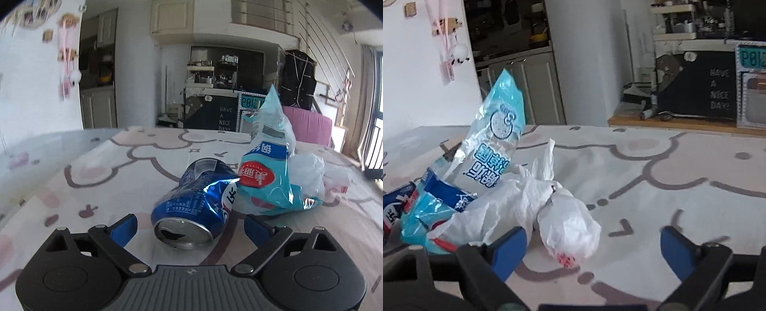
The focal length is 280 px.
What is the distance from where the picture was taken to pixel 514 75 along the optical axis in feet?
8.599

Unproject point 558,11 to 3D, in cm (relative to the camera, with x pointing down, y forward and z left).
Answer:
(-117.6, 204.3, 14.6)

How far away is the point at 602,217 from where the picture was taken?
11.32 inches

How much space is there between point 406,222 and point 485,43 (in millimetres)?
3524

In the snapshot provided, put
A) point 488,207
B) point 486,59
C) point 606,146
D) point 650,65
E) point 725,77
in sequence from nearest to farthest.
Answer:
point 488,207 → point 606,146 → point 725,77 → point 650,65 → point 486,59

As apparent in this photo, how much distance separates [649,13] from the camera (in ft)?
6.731

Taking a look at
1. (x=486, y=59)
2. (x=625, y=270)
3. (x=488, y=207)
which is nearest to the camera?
(x=625, y=270)

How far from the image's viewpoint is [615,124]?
2.177 meters

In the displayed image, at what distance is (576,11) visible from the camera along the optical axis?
1.960 meters

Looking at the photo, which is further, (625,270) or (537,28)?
(537,28)

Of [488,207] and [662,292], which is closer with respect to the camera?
[662,292]

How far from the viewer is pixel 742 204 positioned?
0.250 m

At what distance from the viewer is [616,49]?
2199mm

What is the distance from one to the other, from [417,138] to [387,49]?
45.4 cm

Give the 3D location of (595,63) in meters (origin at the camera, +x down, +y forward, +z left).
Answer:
(-0.717, 2.077, -0.153)

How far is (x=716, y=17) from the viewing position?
1.573 m

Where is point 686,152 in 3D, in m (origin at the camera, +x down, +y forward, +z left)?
(-0.005, 0.387, -0.165)

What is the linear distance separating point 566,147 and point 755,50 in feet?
5.169

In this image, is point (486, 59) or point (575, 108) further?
point (486, 59)

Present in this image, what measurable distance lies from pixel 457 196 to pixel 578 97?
6.892 feet

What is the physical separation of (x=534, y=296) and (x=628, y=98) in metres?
2.273

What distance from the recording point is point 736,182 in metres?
0.290

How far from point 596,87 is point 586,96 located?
0.130 metres
